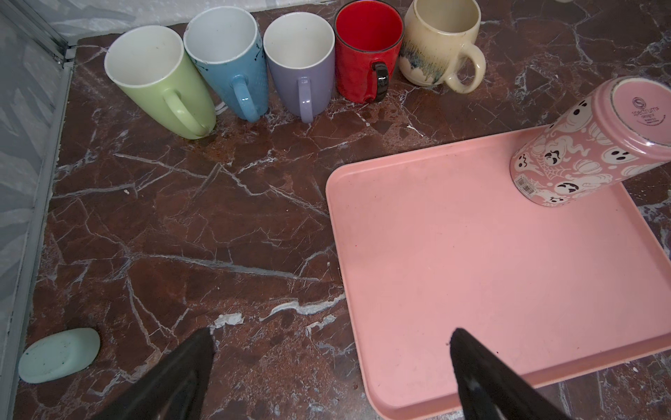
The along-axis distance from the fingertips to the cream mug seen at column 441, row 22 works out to 13.8 in.
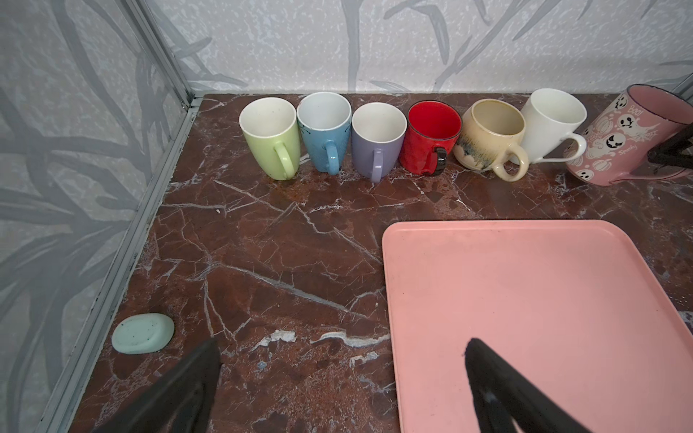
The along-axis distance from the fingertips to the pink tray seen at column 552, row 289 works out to 7.7 in.
